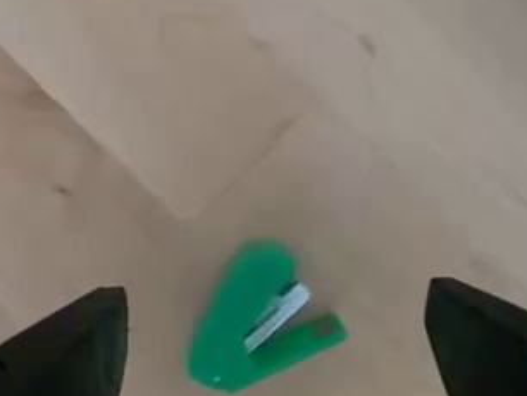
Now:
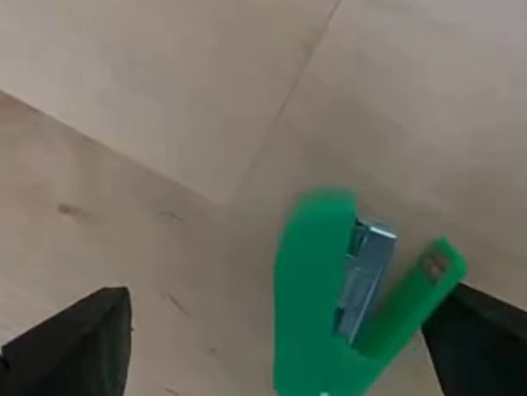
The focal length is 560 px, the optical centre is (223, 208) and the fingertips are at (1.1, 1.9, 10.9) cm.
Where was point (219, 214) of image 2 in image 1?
[179, 228]
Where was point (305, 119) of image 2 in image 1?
[263, 184]
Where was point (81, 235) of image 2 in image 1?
[64, 212]
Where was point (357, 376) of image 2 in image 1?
[245, 376]
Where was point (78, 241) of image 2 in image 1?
[60, 217]
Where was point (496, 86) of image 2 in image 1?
[395, 199]
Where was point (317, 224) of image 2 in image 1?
[263, 268]
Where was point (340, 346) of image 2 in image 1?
[242, 352]
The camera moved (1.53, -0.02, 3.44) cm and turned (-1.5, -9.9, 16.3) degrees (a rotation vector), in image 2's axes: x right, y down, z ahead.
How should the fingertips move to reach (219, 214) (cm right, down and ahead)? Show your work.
Match in image 1: (179, 228)
Lens distortion: small
Without the rotation = (179, 228) rotated by (1.5, 9.9, -16.3) degrees = (280, 211)
Shift in x = 280 - 219 = 61 px
Pixels from centre = 280 - 223 = 57 px
Depth = (focal length * move right - pixels from centre * move ahead) / shift = (560 * 1.53 - 57 * 3.44) / 61 = (856.8 - 196.08) / 61 = 660.72 / 61 = 10.8 cm
Right of the camera = (x - centre x) * depth / focal length = (219 - 223) * 10.8 / 560 = -0.1 cm
Down from the camera = (y - centre y) * depth / focal length = (214 - 208) * 10.8 / 560 = 0.1 cm
From the fingertips = (right, down, depth) - fingertips = (-0.1, 0.1, 10.8) - (1.1, 1.9, 10.9) = (-1.2, -1.8, -0.1) cm
Between the fingers? maybe
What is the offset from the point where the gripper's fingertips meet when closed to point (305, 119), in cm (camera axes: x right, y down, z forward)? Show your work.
Match in image 1: (263, 184)
Lens distortion: small
Without the rotation = (263, 184) rotated by (1.5, 9.9, -16.3) degrees = (350, 144)
Shift in x = 350 - 305 = 45 px
Pixels from centre = 350 - 223 = 127 px
Depth = (focal length * move right - pixels from centre * move ahead) / shift = (560 * 1.53 - 127 * 3.44) / 45 = (856.8 - 436.88) / 45 = 419.92 / 45 = 9.3 cm
Right of the camera = (x - centre x) * depth / focal length = (305 - 223) * 9.3 / 560 = 1.4 cm
Down from the camera = (y - centre y) * depth / focal length = (119 - 208) * 9.3 / 560 = -1.5 cm
From the fingertips = (right, down, depth) - fingertips = (1.4, -1.5, 9.3) - (1.1, 1.9, 10.9) = (0.3, -3.4, -1.6) cm
Between the fingers? no
